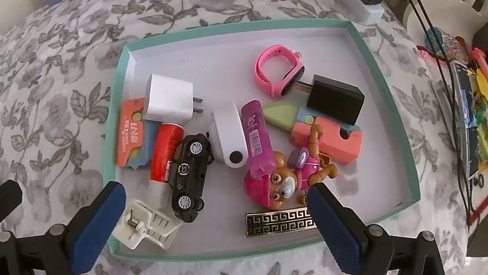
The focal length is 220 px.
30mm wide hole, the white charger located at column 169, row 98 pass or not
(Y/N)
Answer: N
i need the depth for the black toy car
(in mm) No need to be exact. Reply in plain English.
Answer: The camera is 171mm from the black toy car.
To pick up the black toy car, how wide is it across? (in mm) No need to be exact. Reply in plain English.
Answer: Roughly 30mm.
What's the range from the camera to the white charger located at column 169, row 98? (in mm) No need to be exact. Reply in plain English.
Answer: That's 192mm.
